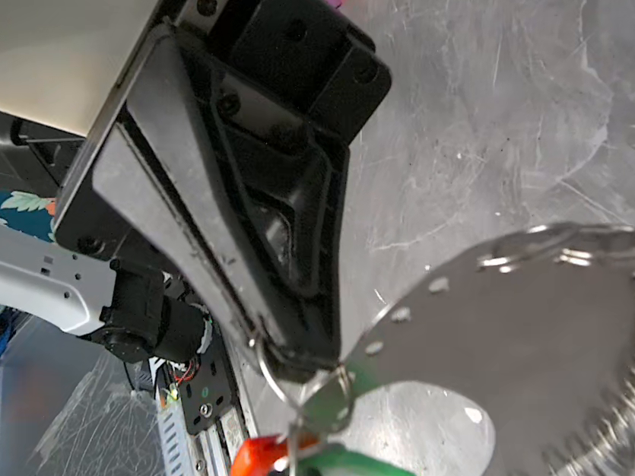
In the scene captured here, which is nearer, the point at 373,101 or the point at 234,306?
the point at 234,306

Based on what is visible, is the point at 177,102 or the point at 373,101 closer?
the point at 177,102

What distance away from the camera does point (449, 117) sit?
50.6cm

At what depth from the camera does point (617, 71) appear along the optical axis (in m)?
0.424

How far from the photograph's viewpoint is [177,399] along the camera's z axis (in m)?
0.585

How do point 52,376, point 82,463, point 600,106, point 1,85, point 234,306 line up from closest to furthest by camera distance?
point 234,306
point 1,85
point 600,106
point 82,463
point 52,376

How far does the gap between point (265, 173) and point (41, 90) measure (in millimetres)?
66

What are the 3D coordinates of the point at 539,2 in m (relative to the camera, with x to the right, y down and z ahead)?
(0.212, -0.213, 0.490)

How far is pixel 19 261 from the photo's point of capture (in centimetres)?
41.7

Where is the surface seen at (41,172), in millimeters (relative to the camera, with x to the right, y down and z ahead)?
(-141, -32, 252)

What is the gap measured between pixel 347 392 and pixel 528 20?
1.595 ft

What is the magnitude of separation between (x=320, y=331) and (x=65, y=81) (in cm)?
9.9

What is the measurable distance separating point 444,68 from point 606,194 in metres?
0.207

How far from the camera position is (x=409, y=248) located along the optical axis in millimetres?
483

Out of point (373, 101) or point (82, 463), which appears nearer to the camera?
point (373, 101)

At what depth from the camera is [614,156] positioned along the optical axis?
0.404m

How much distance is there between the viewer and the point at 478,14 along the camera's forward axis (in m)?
0.530

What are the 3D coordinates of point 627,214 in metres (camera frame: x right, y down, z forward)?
(0.224, -0.017, 0.385)

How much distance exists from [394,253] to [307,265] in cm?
37.6

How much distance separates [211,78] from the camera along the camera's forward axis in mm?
131

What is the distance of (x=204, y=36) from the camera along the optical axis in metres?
0.147

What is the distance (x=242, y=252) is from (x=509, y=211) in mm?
376

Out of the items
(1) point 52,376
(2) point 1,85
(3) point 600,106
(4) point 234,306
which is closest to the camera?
(4) point 234,306
